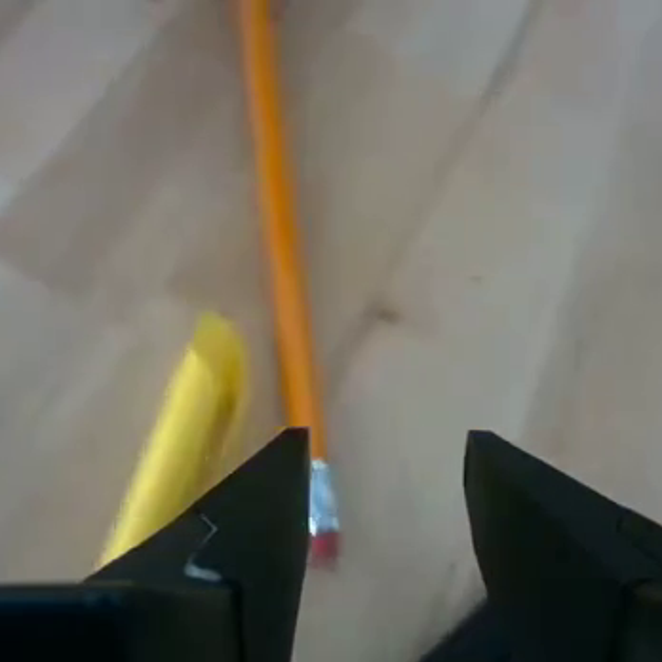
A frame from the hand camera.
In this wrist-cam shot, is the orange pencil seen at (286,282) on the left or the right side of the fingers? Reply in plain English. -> From the hand's current position, the orange pencil seen at (286,282) is to the left.
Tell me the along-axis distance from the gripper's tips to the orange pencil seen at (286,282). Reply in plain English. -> The forward distance from the fingertips along the tool axis to the orange pencil seen at (286,282) is 4.9 cm.
